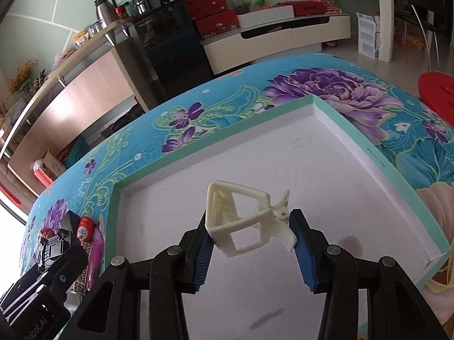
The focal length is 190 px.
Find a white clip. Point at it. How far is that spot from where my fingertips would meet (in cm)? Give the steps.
Where the fingertips would meet: at (252, 217), depth ≈ 12.9 cm
White clip: at (274, 225), depth ≈ 10.0 cm
Ahead = object depth − fingertip depth = 10.0 − 12.9 = -2.9 cm
Right of the fingertips ≈ 1.1 cm
Down from the fingertips ≈ -0.4 cm
Total distance = √(ahead² + right² + down²) = √((-2.9)² + 1.1² + (-0.4)²) = 3.1 cm
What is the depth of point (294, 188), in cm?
18.2
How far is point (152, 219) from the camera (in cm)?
19.9
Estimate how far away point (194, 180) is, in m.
0.220
